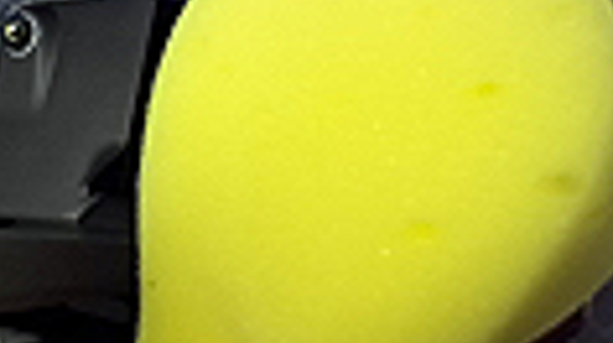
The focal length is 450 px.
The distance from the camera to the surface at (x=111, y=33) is 505 millimeters.
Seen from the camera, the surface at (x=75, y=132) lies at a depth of 487 millimeters.
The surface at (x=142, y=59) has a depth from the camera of 487 millimeters.
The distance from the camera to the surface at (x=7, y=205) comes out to 485 millimeters.
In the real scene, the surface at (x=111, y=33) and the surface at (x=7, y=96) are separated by 157 millimeters, point to point.
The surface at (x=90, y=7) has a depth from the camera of 519 millimeters.
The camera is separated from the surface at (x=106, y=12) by 512 millimeters.
